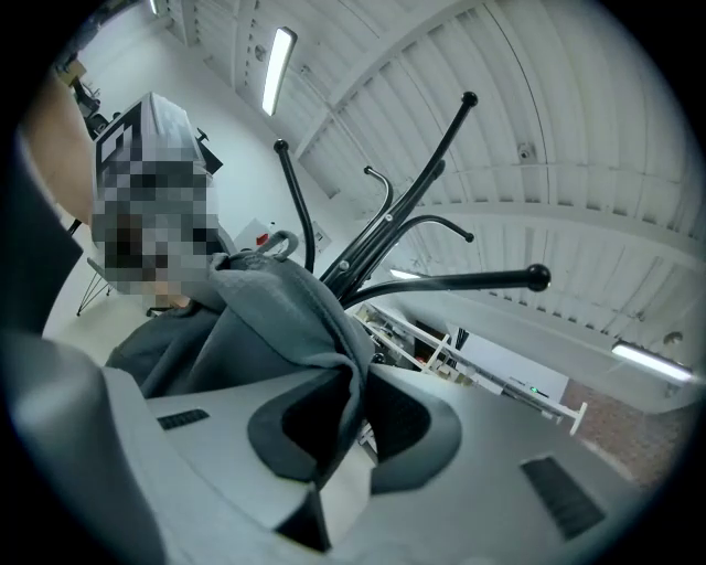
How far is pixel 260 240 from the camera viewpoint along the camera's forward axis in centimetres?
200.2

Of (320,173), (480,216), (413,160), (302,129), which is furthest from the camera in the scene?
(320,173)

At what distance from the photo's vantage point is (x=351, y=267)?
213 millimetres

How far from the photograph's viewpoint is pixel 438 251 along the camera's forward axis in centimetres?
233.9

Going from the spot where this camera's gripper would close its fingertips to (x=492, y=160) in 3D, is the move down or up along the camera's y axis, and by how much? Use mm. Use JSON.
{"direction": "up", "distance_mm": 976}

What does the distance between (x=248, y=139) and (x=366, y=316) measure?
404.5 centimetres

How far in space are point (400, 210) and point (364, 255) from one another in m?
0.09

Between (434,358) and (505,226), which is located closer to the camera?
(505,226)

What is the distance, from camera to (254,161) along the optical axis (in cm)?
212.9

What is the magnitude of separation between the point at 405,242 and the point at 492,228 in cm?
150.5

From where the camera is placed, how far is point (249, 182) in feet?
7.20

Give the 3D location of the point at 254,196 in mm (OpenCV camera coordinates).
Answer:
(-1603, -1333, 2288)

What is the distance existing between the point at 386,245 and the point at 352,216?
3.11 m

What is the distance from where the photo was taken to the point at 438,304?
3172 millimetres

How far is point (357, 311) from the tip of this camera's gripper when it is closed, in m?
3.58

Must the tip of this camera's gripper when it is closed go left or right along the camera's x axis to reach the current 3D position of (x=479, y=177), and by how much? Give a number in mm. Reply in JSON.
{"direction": "right", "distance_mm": 1077}

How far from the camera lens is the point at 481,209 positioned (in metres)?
1.22

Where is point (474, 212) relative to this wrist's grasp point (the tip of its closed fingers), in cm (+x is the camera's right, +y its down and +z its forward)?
(110.0, -66.4, 115.1)

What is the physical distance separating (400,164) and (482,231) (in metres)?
1.14

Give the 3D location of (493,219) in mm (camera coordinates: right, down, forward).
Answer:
(1195, -521, 1137)

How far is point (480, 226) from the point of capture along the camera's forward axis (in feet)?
4.86

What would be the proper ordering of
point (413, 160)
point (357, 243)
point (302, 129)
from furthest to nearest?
point (302, 129) → point (413, 160) → point (357, 243)

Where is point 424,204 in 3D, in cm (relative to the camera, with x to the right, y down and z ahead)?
(84.2, -90.5, 182.3)

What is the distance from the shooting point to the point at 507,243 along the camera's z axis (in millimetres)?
1347

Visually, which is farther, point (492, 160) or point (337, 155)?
point (337, 155)

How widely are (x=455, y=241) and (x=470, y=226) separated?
1.192 ft

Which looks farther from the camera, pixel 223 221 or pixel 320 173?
pixel 320 173
